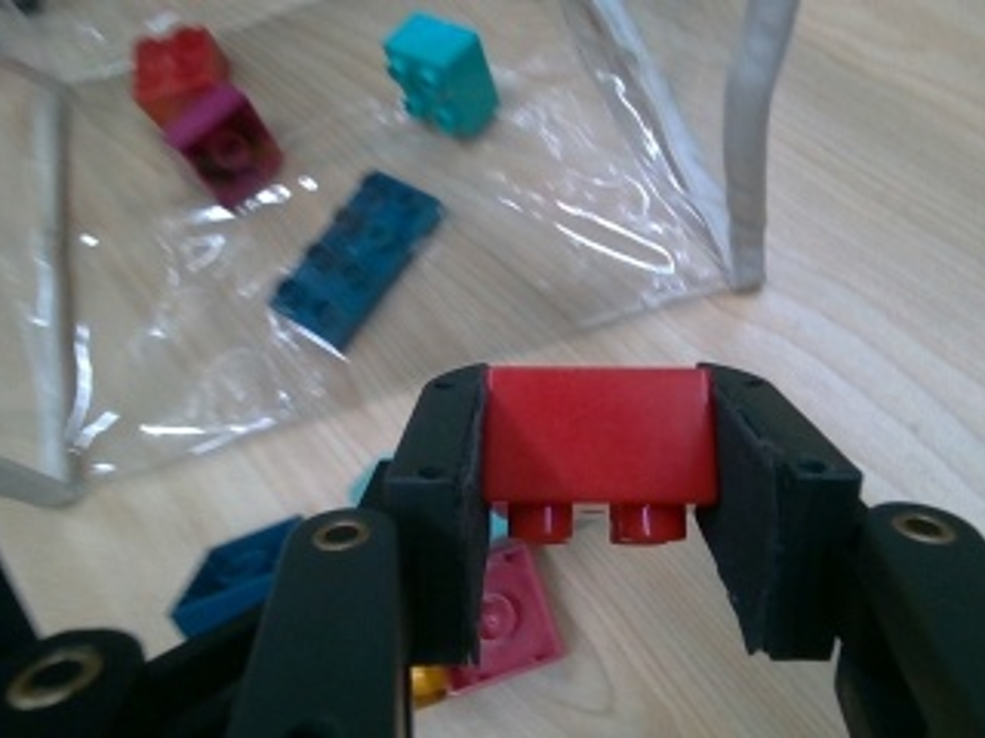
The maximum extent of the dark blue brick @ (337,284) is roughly 6.0 centimeters.
